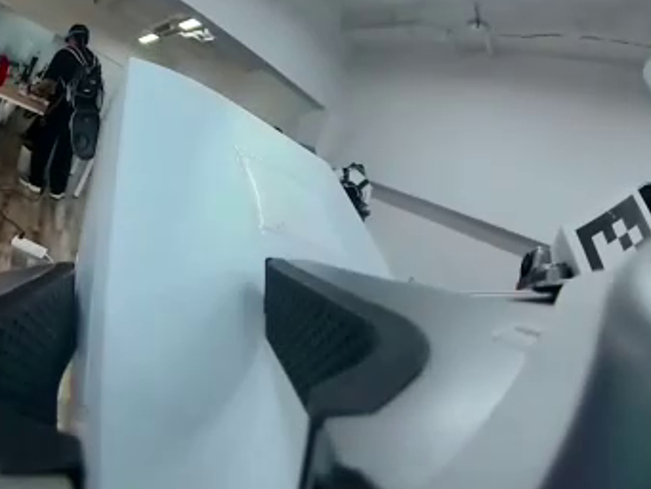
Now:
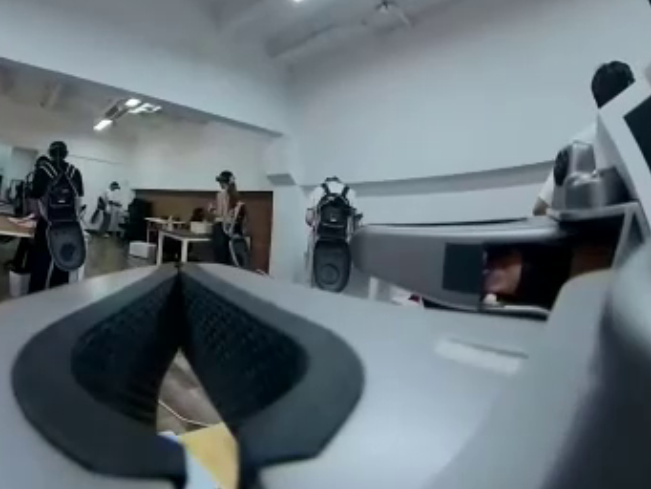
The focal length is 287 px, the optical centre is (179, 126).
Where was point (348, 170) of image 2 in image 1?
[376, 166]
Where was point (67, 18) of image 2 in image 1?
out of view
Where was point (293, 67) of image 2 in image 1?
[359, 47]
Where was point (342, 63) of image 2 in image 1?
[410, 63]
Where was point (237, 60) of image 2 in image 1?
[309, 18]
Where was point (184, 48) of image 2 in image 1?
out of view
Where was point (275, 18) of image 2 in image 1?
out of view
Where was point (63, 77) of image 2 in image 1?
out of view
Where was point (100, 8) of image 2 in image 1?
out of view
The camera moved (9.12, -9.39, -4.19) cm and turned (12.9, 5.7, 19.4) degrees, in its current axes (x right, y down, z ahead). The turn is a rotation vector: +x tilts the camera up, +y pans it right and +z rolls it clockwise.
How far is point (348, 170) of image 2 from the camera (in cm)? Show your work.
Match in image 1: (376, 166)
Lens distortion: too large to triangulate
Depth by eye: about 301.2 cm
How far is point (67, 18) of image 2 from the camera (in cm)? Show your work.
Match in image 1: out of view, so can't triangulate
Depth by eye: about 254.6 cm
